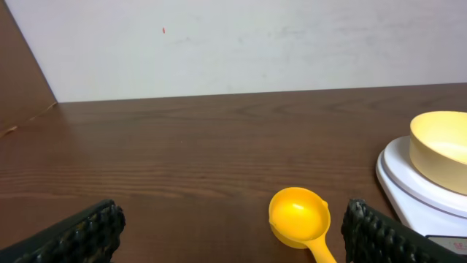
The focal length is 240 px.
[request] Would it be wrong to say the gripper is to the right of the yellow scoop at (299,211) in the wrist camera image?
[reply] Yes
[request] Would the yellow scoop at (299,211) survive a crop that discards everything to the right of the gripper?
[reply] No
